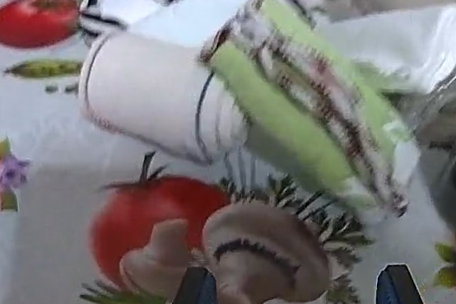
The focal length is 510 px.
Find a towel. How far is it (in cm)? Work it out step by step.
Pixel: (332, 130)
Endpoints: (231, 23), (406, 209)
Size in the image = sqrt((406 - 231)^2 + (209 - 23)^2) = 255 px
Actual size: about 10.8 cm
Depth = focal length * actual size / size in the image = 510 * 10.8 / 255 = 21.6 cm
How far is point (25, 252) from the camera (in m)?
0.183
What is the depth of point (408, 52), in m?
0.224
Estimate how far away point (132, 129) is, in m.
0.222
